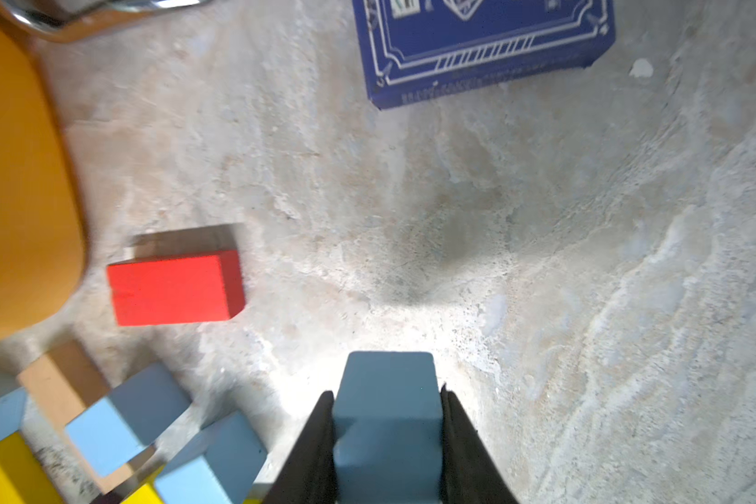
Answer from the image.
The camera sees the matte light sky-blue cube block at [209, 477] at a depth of 5.4 inches.
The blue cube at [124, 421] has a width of 1.1 inches.
